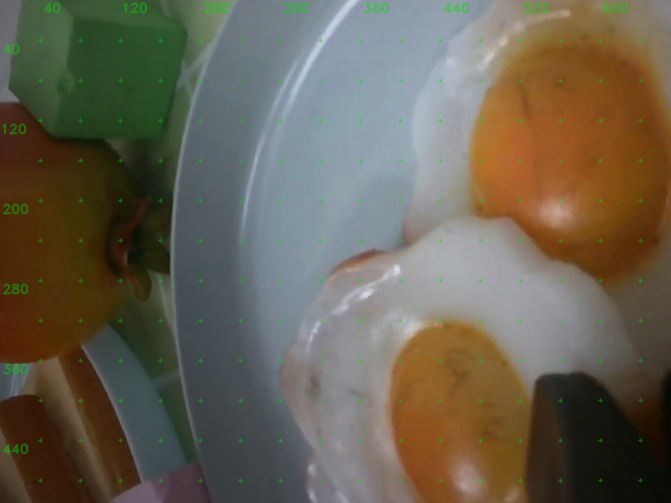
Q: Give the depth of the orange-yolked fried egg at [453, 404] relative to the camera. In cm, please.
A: 14
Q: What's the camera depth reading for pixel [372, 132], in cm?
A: 17
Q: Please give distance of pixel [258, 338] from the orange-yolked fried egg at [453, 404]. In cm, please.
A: 8
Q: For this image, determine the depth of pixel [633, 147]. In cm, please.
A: 12
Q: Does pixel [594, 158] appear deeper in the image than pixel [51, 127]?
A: no
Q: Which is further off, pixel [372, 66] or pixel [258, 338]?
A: pixel [258, 338]
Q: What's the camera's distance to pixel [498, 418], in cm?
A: 13
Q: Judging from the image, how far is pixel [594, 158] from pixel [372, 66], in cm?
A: 6
